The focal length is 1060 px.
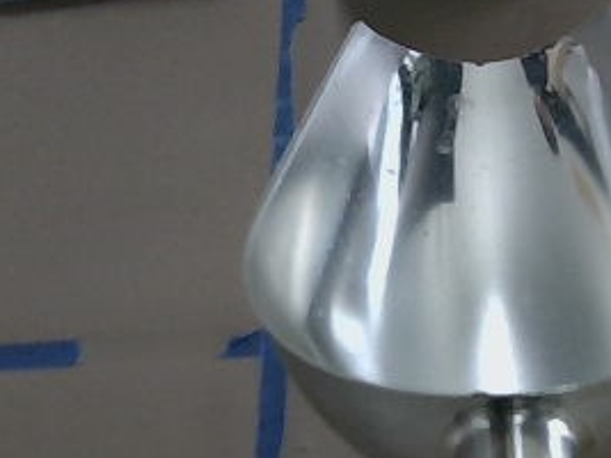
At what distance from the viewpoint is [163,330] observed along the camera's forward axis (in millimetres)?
391

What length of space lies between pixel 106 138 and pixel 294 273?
0.825 feet

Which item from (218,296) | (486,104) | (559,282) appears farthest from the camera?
(218,296)

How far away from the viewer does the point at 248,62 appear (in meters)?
0.426

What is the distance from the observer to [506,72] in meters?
0.205

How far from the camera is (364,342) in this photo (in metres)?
0.181

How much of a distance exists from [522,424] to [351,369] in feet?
0.191

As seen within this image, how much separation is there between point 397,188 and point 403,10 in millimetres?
238

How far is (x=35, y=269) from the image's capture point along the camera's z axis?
413 mm

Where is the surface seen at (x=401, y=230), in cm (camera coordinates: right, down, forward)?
(1.7, 0.0, 19.1)

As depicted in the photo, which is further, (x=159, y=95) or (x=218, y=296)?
(x=159, y=95)

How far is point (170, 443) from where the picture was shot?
375mm

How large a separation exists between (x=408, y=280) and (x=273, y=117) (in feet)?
0.773

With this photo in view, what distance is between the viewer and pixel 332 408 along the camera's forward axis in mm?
163

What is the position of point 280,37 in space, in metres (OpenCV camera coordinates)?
(-0.010, -0.077, 0.427)

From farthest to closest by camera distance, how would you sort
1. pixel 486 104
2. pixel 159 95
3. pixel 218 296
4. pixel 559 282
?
pixel 159 95 → pixel 218 296 → pixel 486 104 → pixel 559 282

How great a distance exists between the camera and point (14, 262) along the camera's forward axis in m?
0.416

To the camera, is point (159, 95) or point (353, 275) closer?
point (353, 275)

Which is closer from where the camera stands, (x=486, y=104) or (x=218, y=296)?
(x=486, y=104)

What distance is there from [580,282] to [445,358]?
2.8 cm

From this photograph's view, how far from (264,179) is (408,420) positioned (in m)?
0.269

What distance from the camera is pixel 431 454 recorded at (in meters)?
0.140

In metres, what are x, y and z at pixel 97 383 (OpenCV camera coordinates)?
(-0.073, 0.055, 0.390)
